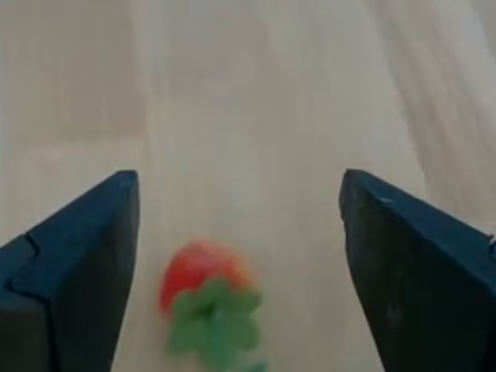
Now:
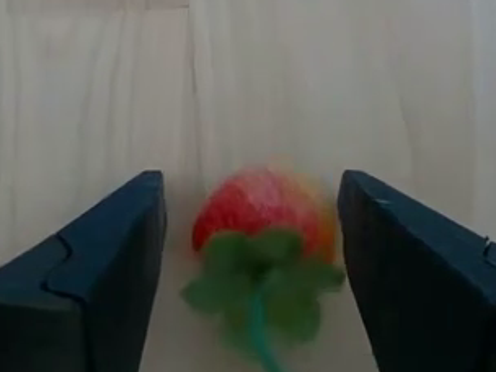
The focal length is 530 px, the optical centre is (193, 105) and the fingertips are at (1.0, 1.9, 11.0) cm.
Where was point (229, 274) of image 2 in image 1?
[189, 320]
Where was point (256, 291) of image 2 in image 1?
[210, 327]
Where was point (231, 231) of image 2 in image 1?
[181, 289]
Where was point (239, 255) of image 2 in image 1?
[187, 305]
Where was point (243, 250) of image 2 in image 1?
[190, 302]
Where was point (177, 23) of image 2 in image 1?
[138, 148]
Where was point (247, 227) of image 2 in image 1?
[191, 286]
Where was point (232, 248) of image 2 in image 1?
[183, 301]
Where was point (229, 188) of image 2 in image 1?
[178, 260]
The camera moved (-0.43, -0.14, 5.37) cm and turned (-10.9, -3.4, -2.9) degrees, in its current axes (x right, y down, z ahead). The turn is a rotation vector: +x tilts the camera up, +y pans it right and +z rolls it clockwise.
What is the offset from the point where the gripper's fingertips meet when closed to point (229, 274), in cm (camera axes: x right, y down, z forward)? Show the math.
Match in image 1: (189, 320)
Lens distortion: small
Without the rotation = (189, 320) rotated by (10.9, 3.4, 2.9) degrees = (212, 210)
Disparity in y = 210 - 274 = -64 px
Pixels from centre = 210 - 105 = 105 px
Depth = (focal length × move down - pixels from centre × move ahead) / disparity = (530 × (-0.14) - 105 × 5.37) / (-64) = (-74.2 - 563.85) / (-64) = -638.05 / (-64) = 10.0 cm
Right of the camera = (x - centre x) × depth / focal length = (229 - 193) × 10.0 / 530 = 0.7 cm
Down from the camera = (y - centre y) × depth / focal length = (274 - 105) × 10.0 / 530 = 3.2 cm
From the fingertips = (right, down, depth) - fingertips = (0.7, 3.2, 10.0) - (1.0, 1.9, 11.0) = (-0.3, 1.3, -1.0) cm
Would the fingertips close on that exact spot? yes
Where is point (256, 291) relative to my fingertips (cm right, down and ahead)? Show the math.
Match in image 1: (210, 327)
Lens distortion: small
Without the rotation = (210, 327) rotated by (10.9, 3.4, 2.9) degrees = (232, 218)
Disparity in y = 218 - 291 = -73 px
Pixels from centre = 218 - 105 = 113 px
Depth = (focal length × move down - pixels from centre × move ahead) / disparity = (530 × (-0.14) - 113 × 5.37) / (-73) = (-74.2 - 606.81) / (-73) = -681.01 / (-73) = 9.3 cm
Right of the camera = (x - centre x) × depth / focal length = (256 - 193) × 9.3 / 530 = 1.1 cm
Down from the camera = (y - centre y) × depth / focal length = (291 - 105) × 9.3 / 530 = 3.3 cm
From the fingertips = (right, down, depth) - fingertips = (1.1, 3.3, 9.3) - (1.0, 1.9, 11.0) = (0.1, 1.4, -1.7) cm
Would the fingertips close on that exact spot? yes
